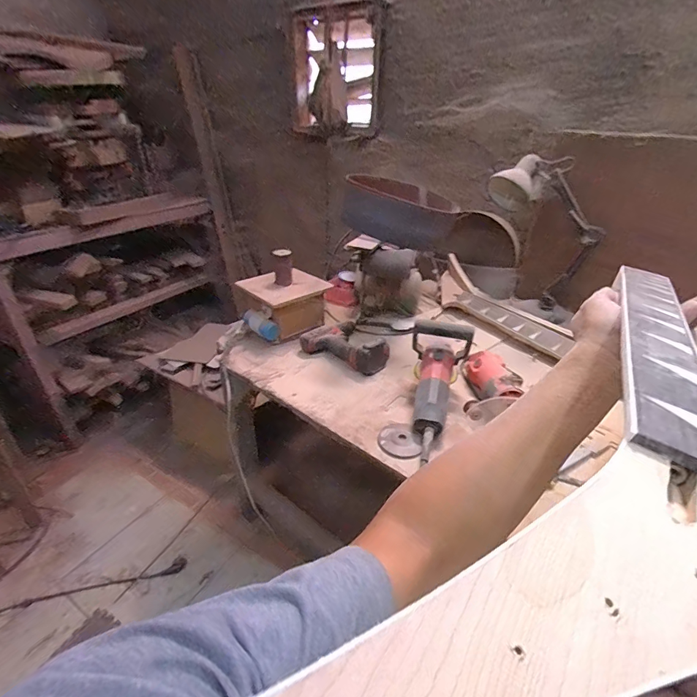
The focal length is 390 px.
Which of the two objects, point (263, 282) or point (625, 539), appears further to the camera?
point (263, 282)

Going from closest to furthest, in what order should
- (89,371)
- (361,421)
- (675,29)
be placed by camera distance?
1. (361,421)
2. (675,29)
3. (89,371)

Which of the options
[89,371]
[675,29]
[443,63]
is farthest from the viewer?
[89,371]

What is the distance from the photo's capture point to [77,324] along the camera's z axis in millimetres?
1583

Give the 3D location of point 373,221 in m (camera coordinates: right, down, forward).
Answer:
(0.077, -0.392, 1.211)

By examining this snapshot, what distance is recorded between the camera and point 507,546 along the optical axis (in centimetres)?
13.9

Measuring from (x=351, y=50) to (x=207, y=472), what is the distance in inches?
64.97

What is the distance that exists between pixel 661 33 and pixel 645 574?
136.8cm

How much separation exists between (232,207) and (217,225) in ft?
0.460

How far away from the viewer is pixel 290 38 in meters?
1.459

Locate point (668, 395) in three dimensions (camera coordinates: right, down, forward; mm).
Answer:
(172, 25, 211)

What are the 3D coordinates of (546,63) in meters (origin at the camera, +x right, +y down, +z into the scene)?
(0.563, -0.810, 1.116)

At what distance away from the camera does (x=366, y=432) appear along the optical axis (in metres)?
0.764

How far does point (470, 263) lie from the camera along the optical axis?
1304mm

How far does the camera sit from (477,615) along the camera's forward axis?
121 millimetres

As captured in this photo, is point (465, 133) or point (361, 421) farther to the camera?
point (465, 133)

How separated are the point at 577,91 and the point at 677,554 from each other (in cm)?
136.4

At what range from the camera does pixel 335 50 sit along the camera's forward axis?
1.362m

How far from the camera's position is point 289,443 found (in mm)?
1560

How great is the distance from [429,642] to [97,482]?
1732mm

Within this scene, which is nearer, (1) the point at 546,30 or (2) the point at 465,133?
(1) the point at 546,30

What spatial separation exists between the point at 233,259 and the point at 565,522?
2.103m

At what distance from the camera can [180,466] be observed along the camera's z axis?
1597mm
